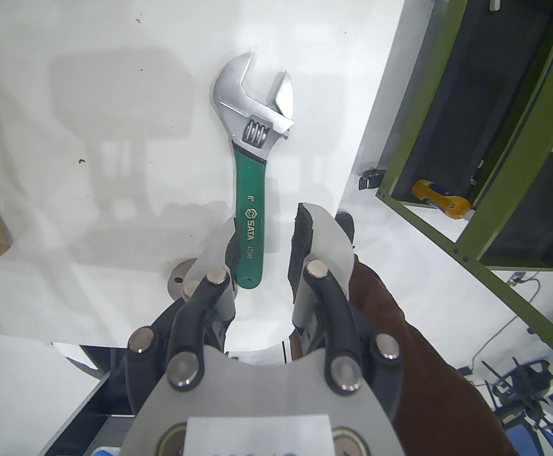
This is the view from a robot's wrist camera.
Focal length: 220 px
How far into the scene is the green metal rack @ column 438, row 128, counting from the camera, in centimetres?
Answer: 63.1
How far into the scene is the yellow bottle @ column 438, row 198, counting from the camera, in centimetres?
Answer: 64.3
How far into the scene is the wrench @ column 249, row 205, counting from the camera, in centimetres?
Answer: 13.7
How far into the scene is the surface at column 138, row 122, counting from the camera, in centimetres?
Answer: 11.2
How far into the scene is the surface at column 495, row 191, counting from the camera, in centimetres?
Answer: 39.2
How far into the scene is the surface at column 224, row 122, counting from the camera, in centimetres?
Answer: 11.2
